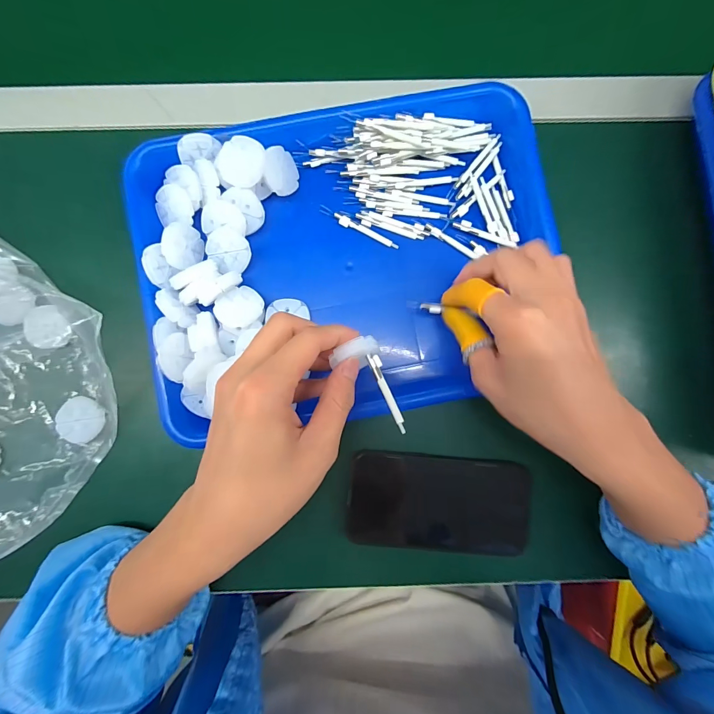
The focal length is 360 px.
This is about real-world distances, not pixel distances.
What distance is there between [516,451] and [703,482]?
0.114 metres

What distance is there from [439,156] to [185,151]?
0.203 metres

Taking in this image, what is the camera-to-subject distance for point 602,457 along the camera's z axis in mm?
216

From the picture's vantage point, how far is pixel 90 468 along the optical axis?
0.967 ft

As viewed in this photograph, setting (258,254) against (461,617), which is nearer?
(258,254)

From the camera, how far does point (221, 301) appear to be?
275 millimetres

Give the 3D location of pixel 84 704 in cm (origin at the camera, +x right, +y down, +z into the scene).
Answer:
(-16.1, 20.6, 21.2)

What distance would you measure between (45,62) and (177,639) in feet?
2.186

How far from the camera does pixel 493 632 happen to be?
35.3 cm

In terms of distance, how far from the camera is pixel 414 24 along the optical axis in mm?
712

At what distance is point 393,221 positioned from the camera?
0.300m

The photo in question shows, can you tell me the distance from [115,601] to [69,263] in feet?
0.896

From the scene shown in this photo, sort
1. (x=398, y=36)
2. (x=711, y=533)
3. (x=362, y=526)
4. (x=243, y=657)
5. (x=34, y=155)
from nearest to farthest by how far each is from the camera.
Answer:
(x=711, y=533), (x=243, y=657), (x=34, y=155), (x=362, y=526), (x=398, y=36)

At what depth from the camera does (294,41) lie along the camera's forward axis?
692 millimetres

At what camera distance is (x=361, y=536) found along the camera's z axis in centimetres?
53.8

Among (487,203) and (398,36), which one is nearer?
(487,203)

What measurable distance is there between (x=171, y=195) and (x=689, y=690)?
1.704 ft

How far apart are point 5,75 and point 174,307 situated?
0.436 m

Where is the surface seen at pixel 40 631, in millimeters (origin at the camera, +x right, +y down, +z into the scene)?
(-194, 169, 219)

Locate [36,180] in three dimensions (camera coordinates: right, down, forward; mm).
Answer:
(-293, -161, 327)

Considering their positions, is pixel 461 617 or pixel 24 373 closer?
pixel 24 373

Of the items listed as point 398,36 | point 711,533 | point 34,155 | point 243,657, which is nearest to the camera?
point 711,533

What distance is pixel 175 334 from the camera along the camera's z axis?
0.271 m
